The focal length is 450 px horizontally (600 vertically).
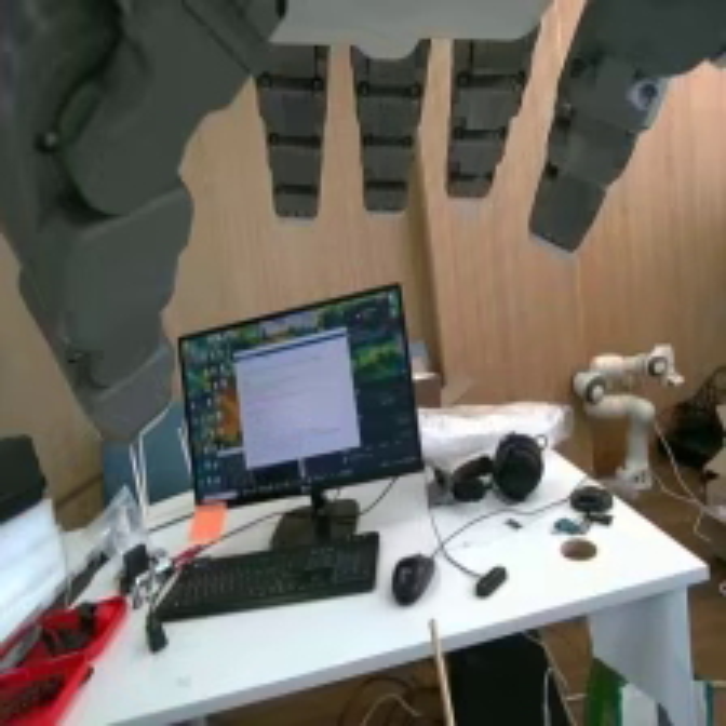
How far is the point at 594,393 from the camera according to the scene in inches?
94.68

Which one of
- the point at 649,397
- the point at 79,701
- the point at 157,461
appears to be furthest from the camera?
the point at 649,397

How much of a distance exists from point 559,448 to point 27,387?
3126mm

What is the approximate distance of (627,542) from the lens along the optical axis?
773mm

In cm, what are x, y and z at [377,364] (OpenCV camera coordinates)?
(2.2, 0.5, 100.8)

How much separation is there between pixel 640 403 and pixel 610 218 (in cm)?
83.7

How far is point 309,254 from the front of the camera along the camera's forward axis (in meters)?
2.667

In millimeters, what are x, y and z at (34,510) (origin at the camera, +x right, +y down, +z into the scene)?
(-872, 293, 1150)

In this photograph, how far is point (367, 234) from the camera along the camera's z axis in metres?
2.685

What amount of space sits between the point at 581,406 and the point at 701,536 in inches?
29.32

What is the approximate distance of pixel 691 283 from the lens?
8.826ft

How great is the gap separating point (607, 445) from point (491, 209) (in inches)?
52.45

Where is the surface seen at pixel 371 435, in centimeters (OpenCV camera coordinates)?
(0.7, 12.6, 100.6)

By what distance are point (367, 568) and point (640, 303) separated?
252.1 centimetres

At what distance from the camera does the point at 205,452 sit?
1.059 meters

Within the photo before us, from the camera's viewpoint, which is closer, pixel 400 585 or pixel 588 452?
pixel 400 585

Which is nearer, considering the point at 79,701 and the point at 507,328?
the point at 79,701

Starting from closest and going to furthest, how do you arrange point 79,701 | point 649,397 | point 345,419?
point 79,701 → point 345,419 → point 649,397

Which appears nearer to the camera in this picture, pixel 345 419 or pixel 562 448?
pixel 345 419

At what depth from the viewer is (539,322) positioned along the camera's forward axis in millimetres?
2572

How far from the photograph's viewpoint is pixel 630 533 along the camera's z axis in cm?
79.7

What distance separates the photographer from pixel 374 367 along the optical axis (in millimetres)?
1009

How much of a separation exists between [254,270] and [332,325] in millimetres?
1765
